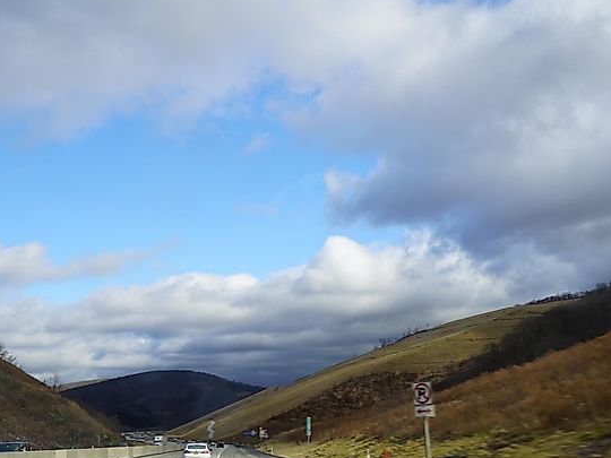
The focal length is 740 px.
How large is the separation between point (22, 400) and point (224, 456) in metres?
26.1

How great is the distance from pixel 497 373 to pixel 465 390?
3.49m

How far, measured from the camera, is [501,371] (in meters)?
59.4

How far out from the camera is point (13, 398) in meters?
78.8

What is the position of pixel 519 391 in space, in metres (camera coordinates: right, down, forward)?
(12.56, 9.54, 42.67)

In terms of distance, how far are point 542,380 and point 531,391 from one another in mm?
2382

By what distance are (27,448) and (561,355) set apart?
118ft

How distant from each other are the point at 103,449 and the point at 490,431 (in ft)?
91.8

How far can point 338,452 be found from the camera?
2178 inches

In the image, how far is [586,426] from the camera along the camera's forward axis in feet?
89.7

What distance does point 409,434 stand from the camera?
5009 cm

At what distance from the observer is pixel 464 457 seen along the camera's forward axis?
98.0ft

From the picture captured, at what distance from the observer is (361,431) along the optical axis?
66432 mm

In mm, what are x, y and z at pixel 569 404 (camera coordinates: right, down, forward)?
(11729, 7787, 32220)

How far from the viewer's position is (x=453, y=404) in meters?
51.7

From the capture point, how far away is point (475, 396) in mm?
50694

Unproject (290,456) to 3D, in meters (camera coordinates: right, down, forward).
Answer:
(-1.28, 19.60, 63.88)
